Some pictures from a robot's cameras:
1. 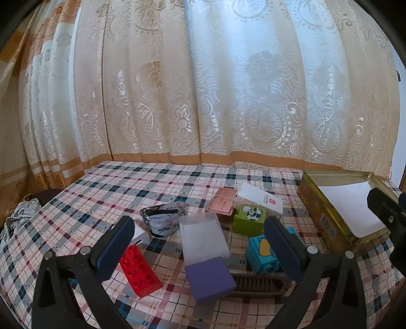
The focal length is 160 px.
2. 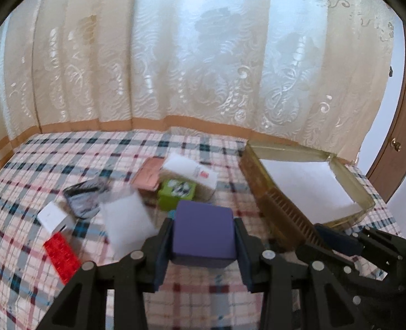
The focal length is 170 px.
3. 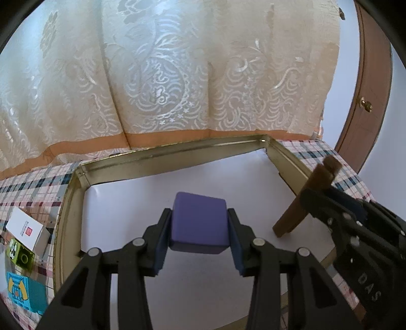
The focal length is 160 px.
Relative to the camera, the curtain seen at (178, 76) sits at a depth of 186 millimetres.
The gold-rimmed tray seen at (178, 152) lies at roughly 204 millimetres from the camera.
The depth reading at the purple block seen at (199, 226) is 94 millimetres.
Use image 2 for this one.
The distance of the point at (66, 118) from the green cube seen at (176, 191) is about 378 millimetres.
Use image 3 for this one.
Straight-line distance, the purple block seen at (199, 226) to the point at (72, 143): 294 millimetres.
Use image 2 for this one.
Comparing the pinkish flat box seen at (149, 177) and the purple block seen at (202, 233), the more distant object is the pinkish flat box.
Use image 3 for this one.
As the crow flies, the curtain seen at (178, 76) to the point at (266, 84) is 150 millimetres.
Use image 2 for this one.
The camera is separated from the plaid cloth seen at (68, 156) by 263 millimetres.
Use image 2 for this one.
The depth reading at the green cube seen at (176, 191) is 201 millimetres.
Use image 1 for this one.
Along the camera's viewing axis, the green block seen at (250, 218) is 191 millimetres out.
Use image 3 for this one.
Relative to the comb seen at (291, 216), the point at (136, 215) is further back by 35 millimetres.
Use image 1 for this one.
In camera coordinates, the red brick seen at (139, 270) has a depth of 135 millimetres.
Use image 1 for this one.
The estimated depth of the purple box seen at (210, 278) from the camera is 117 millimetres.
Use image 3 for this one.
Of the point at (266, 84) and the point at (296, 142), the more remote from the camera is the point at (296, 142).
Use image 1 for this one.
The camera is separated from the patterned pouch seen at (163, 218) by 200 millimetres.
